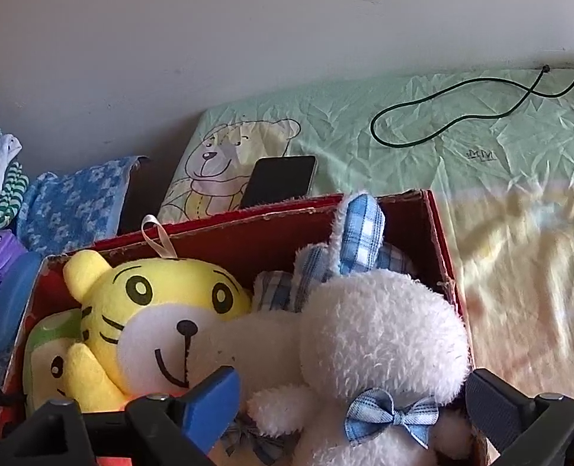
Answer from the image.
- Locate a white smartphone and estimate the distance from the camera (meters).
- The camera can't see the white smartphone from here.
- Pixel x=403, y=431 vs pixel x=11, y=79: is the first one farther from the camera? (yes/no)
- No
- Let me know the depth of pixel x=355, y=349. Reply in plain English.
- About 0.160 meters from the camera.
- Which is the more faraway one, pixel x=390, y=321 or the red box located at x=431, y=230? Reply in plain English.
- The red box located at x=431, y=230 is farther.
